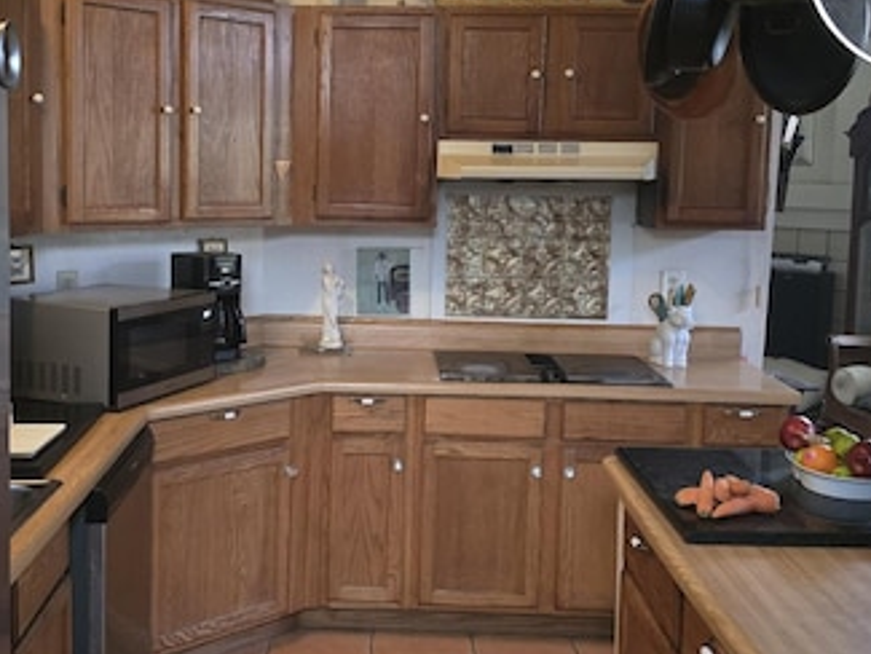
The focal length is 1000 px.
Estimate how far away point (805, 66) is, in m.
2.06
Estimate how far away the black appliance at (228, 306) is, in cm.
351.0
